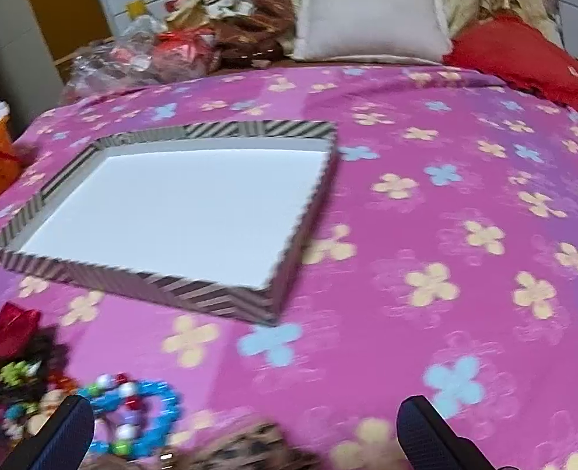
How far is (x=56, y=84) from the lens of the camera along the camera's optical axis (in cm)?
123.0

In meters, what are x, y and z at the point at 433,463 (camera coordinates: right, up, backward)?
(0.042, -0.059, -0.078)

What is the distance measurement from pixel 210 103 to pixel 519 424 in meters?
0.590

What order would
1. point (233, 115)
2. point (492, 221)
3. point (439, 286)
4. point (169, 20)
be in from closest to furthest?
1. point (439, 286)
2. point (492, 221)
3. point (233, 115)
4. point (169, 20)

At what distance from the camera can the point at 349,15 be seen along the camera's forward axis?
0.798 m

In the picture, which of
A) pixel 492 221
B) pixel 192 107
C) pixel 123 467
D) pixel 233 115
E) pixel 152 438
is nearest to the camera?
pixel 123 467

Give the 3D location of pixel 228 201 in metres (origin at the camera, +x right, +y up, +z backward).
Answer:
(-0.055, 0.031, -0.328)

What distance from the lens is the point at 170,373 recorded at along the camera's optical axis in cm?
20.0

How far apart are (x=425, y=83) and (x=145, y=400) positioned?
0.561m

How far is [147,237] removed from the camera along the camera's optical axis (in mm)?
305

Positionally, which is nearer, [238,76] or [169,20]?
[238,76]

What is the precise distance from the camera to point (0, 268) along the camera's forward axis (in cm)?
31.5

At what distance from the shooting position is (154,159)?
0.421m

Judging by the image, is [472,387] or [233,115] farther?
[233,115]

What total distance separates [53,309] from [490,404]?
0.331 meters

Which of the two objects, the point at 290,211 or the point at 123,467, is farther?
the point at 290,211

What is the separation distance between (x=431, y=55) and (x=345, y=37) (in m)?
0.212

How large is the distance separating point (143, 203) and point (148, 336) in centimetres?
17.0

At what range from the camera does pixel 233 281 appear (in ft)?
0.829

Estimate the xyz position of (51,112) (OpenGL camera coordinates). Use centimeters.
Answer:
(-58.6, 34.5, -74.1)

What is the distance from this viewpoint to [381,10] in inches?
30.61

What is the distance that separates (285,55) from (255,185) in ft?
2.262

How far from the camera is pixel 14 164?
0.512m
